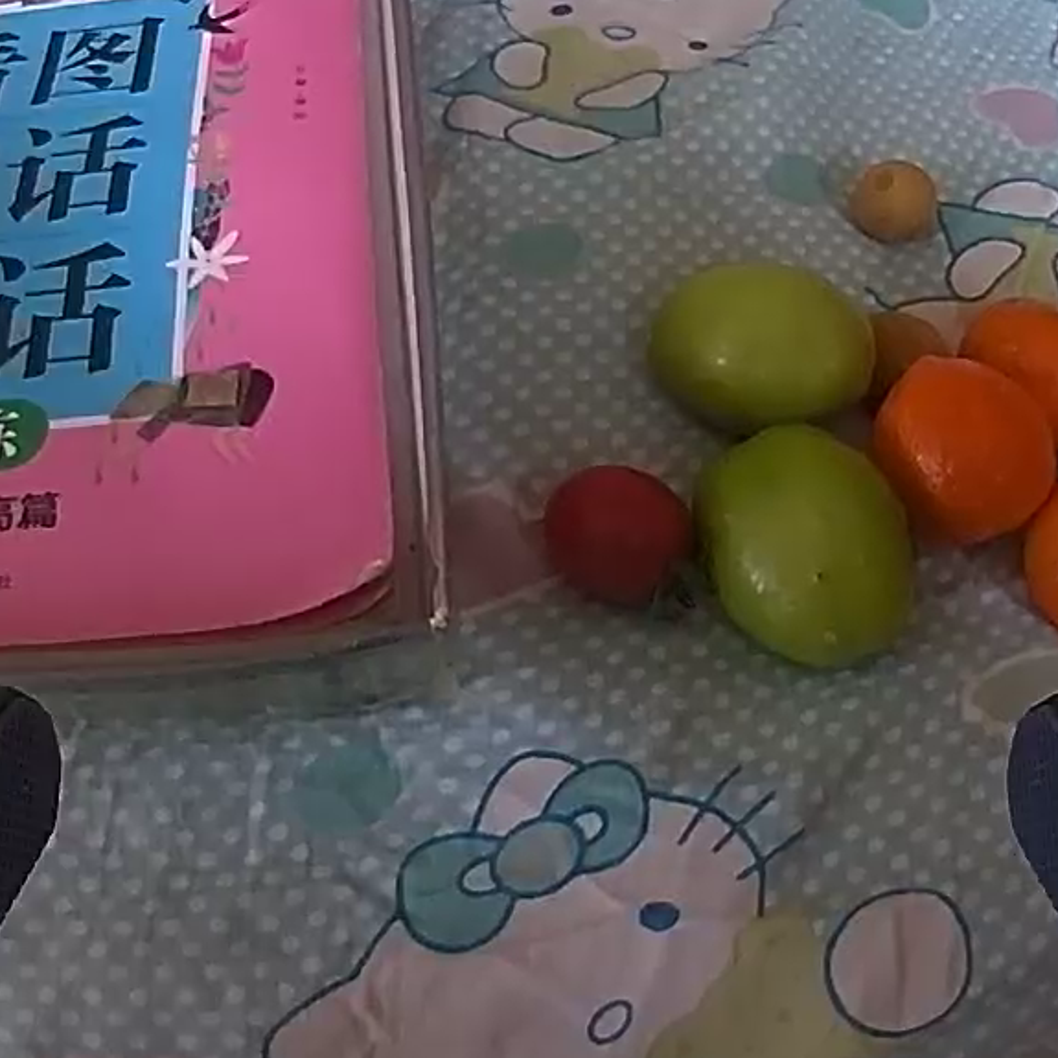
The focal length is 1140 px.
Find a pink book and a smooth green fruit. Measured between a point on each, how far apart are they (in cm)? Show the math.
Pink book: pixel (10, 295), depth ≈ 26.5 cm
Smooth green fruit: pixel (806, 543), depth ≈ 22.0 cm
Gap in the image plane ≈ 19.5 cm
Depth gap = 26.5 - 22.0 = 4.5 cm
Straight-line distance = √(gap in the image plane² + depth gap²) = √(19.5² + 4.5²) = 20.0 cm
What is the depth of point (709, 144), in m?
0.313
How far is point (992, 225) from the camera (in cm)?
31.3
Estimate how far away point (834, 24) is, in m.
0.355
